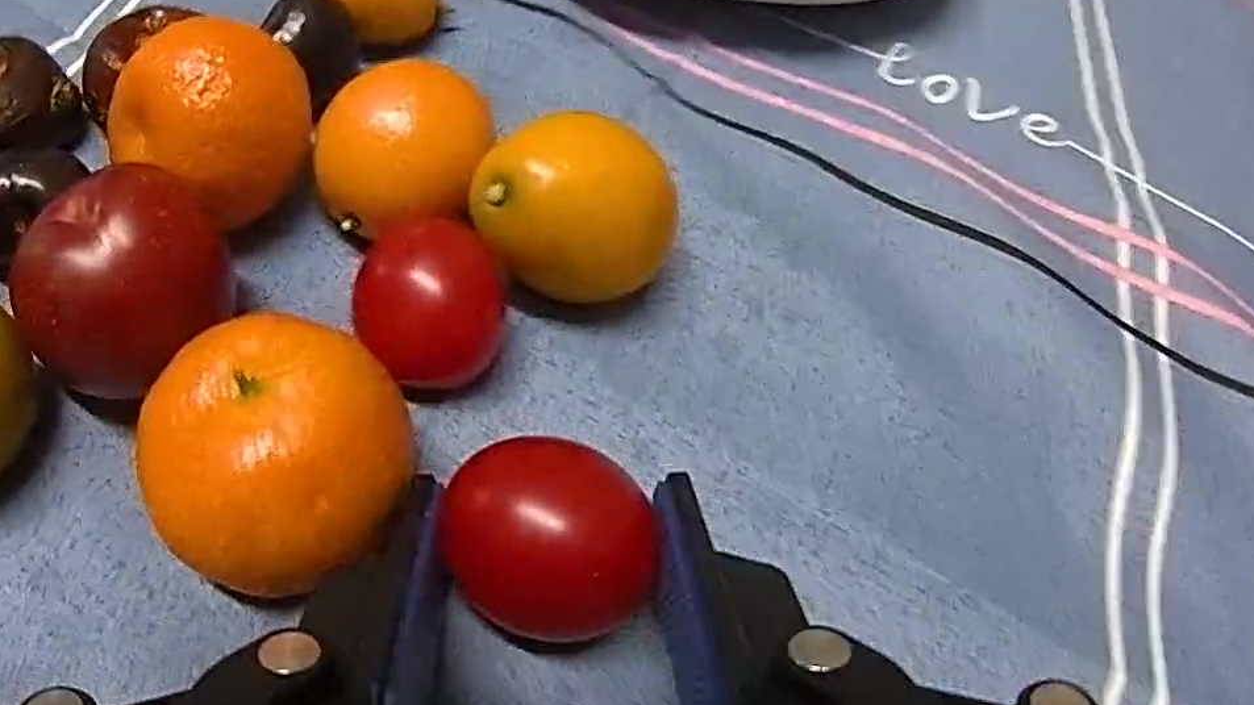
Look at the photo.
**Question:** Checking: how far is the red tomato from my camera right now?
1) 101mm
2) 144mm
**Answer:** 1

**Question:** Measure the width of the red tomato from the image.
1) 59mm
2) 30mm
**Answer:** 2

